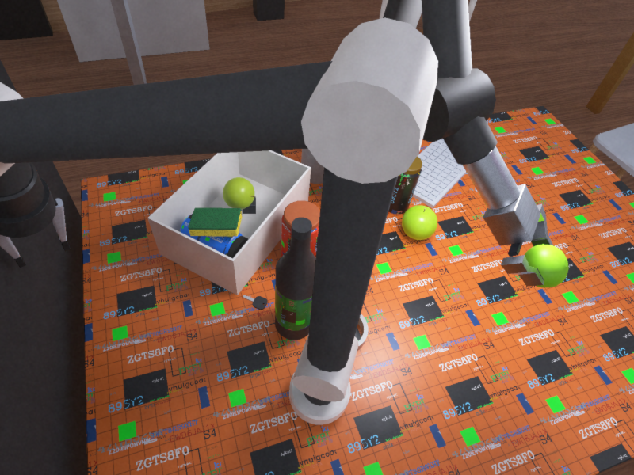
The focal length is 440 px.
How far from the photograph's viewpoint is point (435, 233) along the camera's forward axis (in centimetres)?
105.5

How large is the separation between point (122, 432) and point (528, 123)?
52.68 inches

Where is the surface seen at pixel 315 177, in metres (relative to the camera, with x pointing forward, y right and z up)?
(1.112, -0.003, 0.150)

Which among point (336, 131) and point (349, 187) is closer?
point (336, 131)

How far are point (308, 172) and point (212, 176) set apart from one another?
0.722 feet

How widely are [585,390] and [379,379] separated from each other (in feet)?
1.291

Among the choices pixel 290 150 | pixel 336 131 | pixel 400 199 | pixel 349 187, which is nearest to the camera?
pixel 336 131

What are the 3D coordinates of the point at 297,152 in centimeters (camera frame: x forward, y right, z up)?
(119.7, -5.2, 23.0)

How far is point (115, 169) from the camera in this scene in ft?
6.609

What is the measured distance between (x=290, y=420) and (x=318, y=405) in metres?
0.059

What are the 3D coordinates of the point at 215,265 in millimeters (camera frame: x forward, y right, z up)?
(863, -198, -55)

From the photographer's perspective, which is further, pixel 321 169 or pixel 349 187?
pixel 321 169

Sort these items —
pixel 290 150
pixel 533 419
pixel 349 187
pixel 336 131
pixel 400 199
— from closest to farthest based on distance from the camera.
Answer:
pixel 336 131 < pixel 349 187 < pixel 533 419 < pixel 400 199 < pixel 290 150

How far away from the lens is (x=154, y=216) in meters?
0.874

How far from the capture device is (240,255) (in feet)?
2.734

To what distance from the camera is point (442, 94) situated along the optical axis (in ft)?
1.623

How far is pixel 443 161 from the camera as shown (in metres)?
1.200

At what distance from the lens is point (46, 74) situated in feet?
7.953

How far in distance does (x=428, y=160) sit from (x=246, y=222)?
0.522 metres

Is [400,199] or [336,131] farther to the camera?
[400,199]

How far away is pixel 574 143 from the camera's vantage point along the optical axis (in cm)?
131.8

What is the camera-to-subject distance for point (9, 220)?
0.549 metres

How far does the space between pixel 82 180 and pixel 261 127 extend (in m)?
0.916
